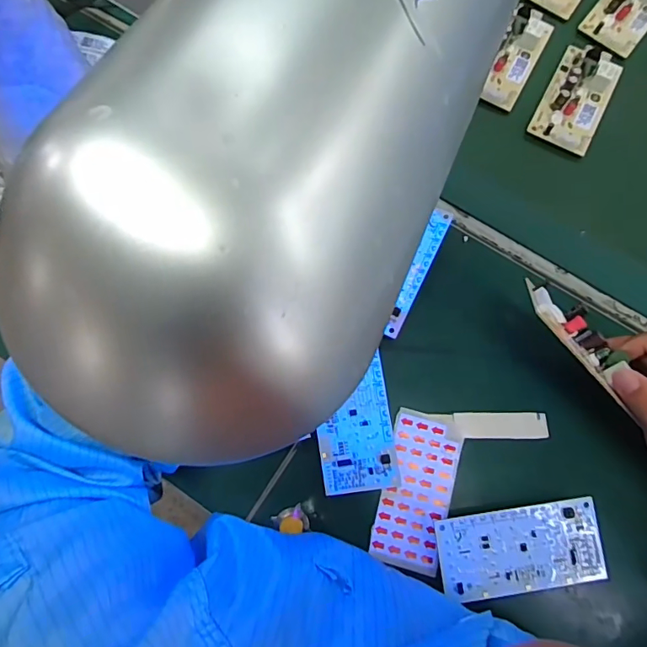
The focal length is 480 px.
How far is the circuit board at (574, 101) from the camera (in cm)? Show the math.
Edges: (599, 48), (553, 145)
Real size: about 10.0 cm
Apparent size = sqrt((599 - 553)^2 + (145 - 48)^2) = 107 px
Depth = focal length * real size / apparent size = 480 * 10.0 / 107 = 44.9 cm
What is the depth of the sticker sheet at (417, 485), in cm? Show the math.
Edges: (430, 416), (399, 568)
Real size: about 11.5 cm
Apparent size = sqrt((430 - 399)^2 + (568 - 416)^2) = 155 px
Depth = focal length * real size / apparent size = 480 * 11.5 / 155 = 35.6 cm
